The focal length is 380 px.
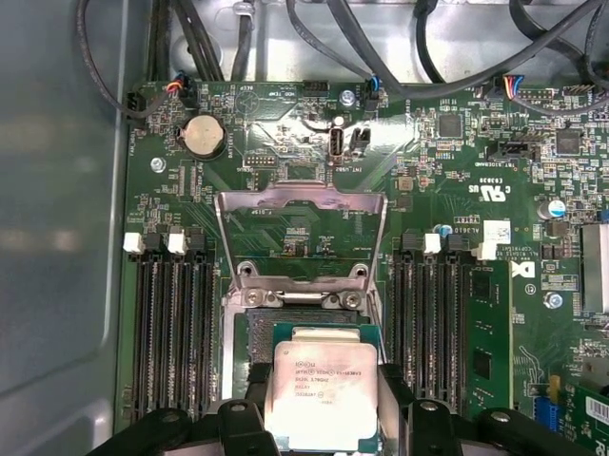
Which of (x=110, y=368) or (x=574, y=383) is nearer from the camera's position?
(x=574, y=383)

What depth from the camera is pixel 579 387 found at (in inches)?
6.08

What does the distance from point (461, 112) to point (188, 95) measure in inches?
5.32

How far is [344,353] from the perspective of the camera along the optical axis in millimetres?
156

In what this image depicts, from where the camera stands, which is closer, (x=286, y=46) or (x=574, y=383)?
(x=574, y=383)

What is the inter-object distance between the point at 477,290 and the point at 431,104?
93 mm

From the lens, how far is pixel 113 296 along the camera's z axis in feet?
0.59

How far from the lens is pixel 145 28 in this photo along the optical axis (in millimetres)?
205

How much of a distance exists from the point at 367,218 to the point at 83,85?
0.455ft

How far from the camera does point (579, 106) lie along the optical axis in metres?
0.19

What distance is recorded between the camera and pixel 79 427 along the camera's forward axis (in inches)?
6.34

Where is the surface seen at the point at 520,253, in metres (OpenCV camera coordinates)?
(0.107, 0.010, 0.182)

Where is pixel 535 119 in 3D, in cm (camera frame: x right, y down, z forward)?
(11.7, -5.7, 18.7)

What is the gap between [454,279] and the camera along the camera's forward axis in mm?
178

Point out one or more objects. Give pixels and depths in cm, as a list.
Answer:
- cpu cover (303, 199): 18.6 cm

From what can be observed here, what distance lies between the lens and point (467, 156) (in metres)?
0.19

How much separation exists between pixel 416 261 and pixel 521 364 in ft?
0.23

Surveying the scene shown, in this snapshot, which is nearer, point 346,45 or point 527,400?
point 527,400
